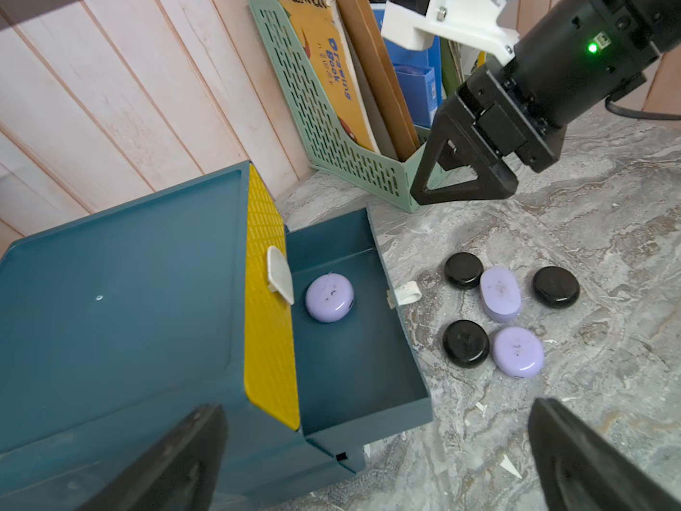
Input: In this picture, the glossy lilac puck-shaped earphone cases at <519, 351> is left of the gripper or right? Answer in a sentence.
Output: To center on the glossy lilac puck-shaped earphone cases at <519, 351>, the arm must translate right.
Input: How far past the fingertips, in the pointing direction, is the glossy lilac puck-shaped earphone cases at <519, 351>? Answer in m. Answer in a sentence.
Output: Along where the gripper points, the separation between its tips and the glossy lilac puck-shaped earphone cases at <519, 351> is 0.175 metres.
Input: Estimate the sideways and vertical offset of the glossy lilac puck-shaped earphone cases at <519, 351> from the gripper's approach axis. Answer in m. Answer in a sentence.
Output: In the gripper's frame, pointing the fingers straight at the glossy lilac puck-shaped earphone cases at <519, 351> calls for a shift of 0.143 metres right and 0.162 metres down.
